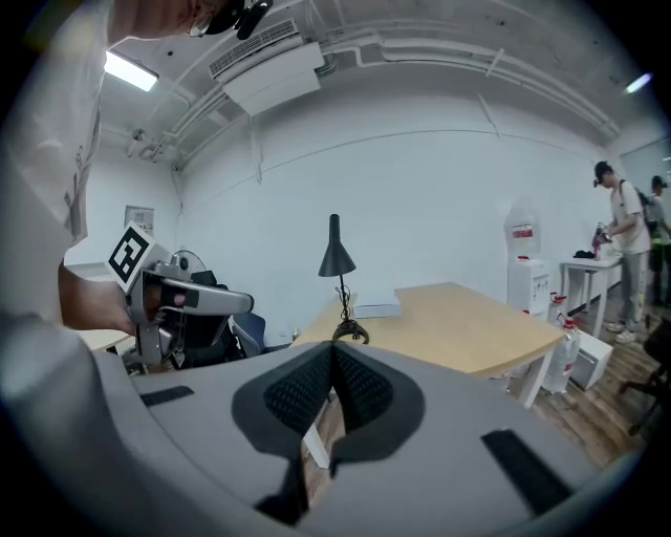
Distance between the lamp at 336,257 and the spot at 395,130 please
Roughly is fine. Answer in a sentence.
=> The spot at 395,130 lies at a distance from the lamp at 336,257 of about 149 cm.
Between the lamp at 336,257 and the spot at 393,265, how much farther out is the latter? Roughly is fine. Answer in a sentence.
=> Depth-wise, the spot at 393,265 exceeds the lamp at 336,257 by 73 cm.
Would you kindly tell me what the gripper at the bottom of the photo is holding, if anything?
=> The gripper's jaws are empty and aren't holding anything.
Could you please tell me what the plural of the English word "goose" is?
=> Geese.
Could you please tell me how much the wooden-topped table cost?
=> Can't tell from the photo.
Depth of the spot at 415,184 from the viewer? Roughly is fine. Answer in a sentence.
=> From where the picture was taken, the spot at 415,184 is about 118 cm away.
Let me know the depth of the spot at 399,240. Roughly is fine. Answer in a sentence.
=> The depth at the spot at 399,240 is 126 cm.
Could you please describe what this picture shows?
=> A fisheye view from a gripper shows a white-walled room with a dark lamp and a white object on a wooden-topped table, a water dispenser, and people at the left and right sides.
